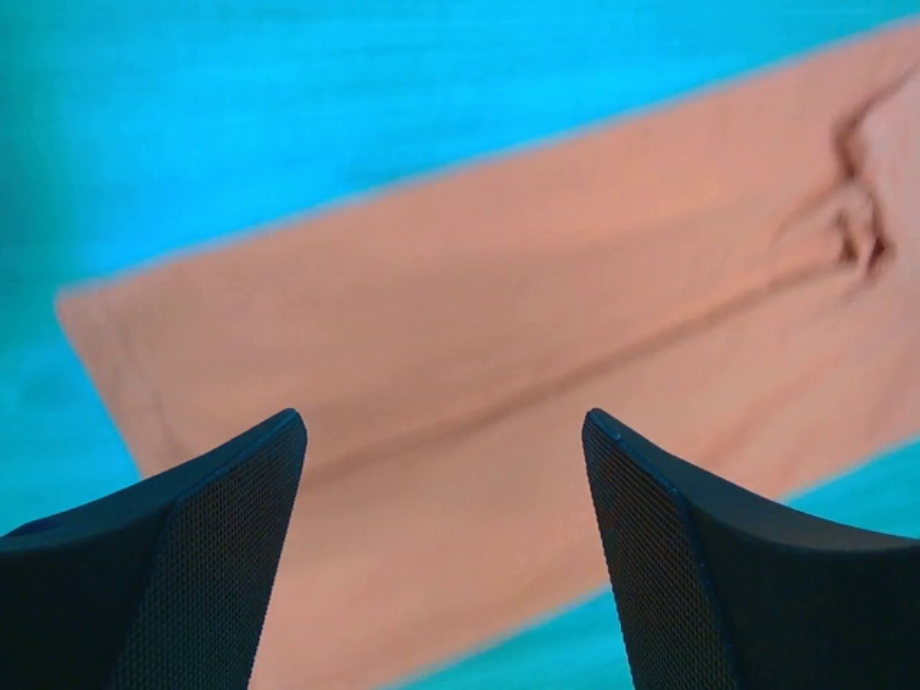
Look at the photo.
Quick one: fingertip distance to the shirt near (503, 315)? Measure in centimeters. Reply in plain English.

I'd put it at 13.7 cm.

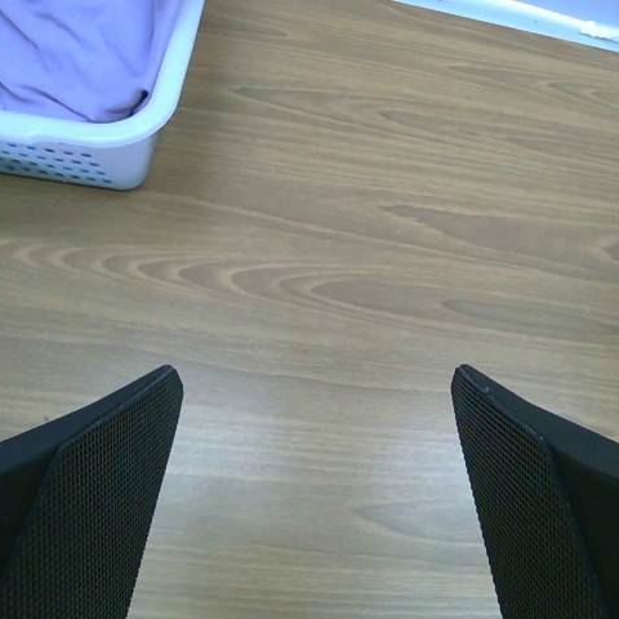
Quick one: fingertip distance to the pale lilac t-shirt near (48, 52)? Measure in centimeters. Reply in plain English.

I'd put it at 31.2 cm.

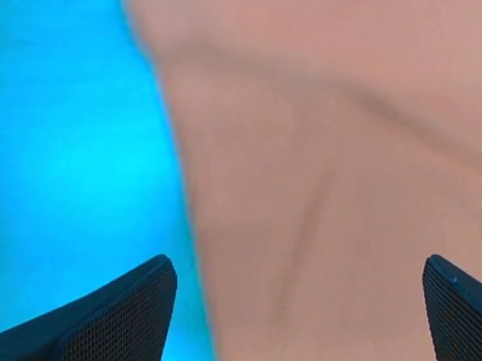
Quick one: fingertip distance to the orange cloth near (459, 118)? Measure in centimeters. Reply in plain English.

I'd put it at 17.0 cm.

